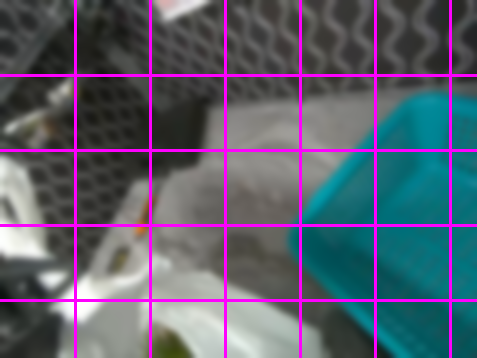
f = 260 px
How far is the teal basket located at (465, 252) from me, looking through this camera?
About 326 mm.
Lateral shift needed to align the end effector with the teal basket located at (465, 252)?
328 mm to the right.
